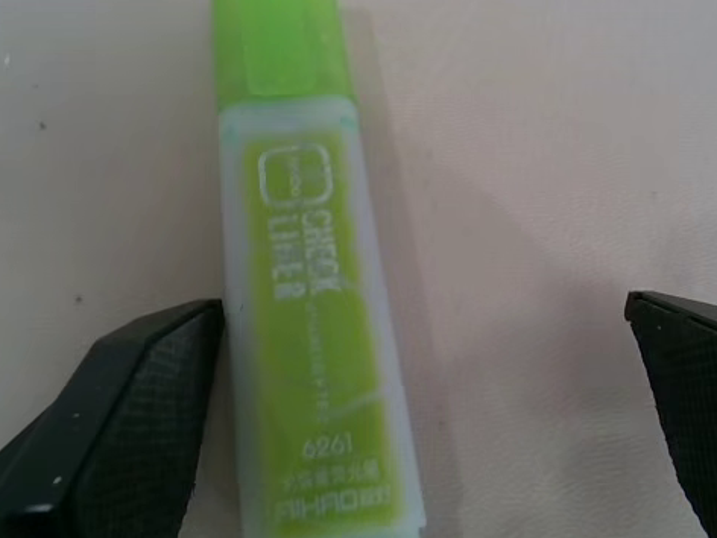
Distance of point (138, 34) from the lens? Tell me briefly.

12.1 cm.

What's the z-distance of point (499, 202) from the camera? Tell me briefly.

Close to 11.3 cm.

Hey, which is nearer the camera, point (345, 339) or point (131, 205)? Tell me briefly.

Point (345, 339), it seems.

